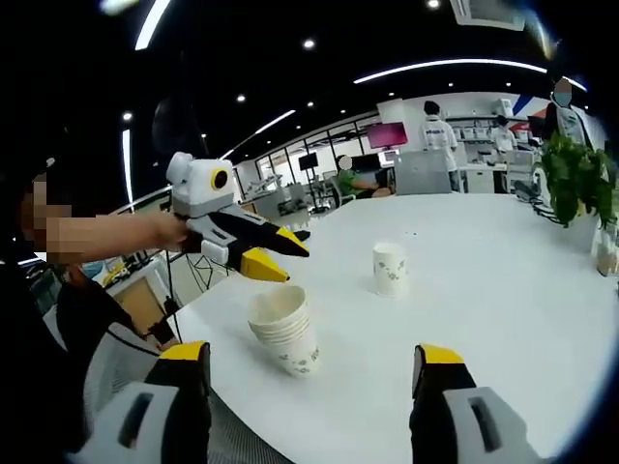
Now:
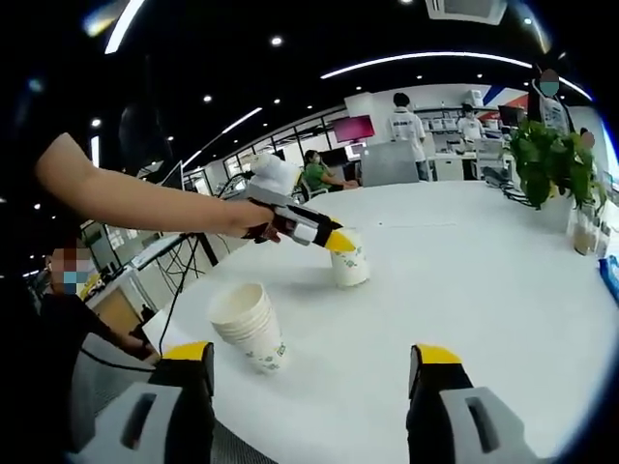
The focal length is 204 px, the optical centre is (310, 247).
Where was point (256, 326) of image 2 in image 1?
[295, 330]
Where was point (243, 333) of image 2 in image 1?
[280, 336]
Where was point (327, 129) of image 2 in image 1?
[360, 134]
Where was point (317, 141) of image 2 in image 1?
[350, 146]
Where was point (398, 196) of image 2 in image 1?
[432, 207]
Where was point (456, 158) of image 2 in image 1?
[487, 169]
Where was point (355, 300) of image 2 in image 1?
[388, 309]
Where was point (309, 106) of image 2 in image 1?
[343, 111]
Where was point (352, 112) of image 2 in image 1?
[385, 118]
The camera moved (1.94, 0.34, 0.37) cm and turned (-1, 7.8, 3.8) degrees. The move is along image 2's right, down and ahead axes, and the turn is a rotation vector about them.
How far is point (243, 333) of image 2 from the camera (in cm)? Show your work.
Match in image 1: (280, 336)
Lens distortion: too large to triangulate
Depth by eye ≈ 18.6 cm
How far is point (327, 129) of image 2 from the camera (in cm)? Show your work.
Match in image 1: (360, 134)
Lens distortion: too large to triangulate
Depth by eye ≈ 481.4 cm
